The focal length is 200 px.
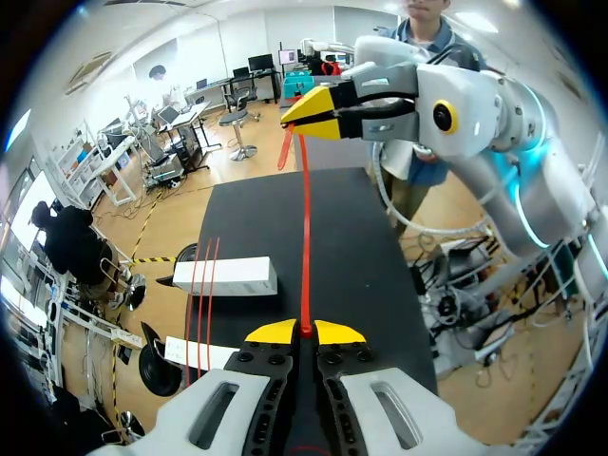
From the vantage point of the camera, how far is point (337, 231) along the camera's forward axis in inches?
25.74

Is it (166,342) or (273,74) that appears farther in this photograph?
(273,74)

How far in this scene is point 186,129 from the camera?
2.26m

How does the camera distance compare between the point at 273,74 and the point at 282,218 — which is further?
the point at 273,74

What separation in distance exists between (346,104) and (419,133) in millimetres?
78

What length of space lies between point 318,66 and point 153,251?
13.357ft

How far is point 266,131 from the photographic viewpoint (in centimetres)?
279.6

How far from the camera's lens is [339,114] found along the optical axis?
0.15 metres

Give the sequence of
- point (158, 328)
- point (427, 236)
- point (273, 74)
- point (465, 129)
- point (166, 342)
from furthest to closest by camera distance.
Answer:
point (273, 74), point (427, 236), point (158, 328), point (166, 342), point (465, 129)

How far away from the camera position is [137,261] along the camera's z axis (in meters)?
1.52

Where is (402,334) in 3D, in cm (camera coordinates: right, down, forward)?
(24.9, 26.6, 44.5)

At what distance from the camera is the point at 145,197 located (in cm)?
213.8

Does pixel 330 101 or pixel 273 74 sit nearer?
pixel 330 101

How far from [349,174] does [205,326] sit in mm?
781

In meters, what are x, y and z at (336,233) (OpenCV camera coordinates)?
(0.092, -0.005, 0.648)

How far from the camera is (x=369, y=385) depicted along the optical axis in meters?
0.05

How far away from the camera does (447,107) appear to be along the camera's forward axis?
0.315ft

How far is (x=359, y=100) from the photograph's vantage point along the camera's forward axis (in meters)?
0.14

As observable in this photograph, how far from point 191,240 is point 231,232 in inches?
49.71

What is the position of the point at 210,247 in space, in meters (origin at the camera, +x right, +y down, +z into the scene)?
(-0.338, 0.044, 0.636)

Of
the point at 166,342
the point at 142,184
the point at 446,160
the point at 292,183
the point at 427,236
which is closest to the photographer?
the point at 446,160

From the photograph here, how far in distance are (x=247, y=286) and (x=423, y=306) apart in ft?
3.76

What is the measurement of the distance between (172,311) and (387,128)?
1.75 meters
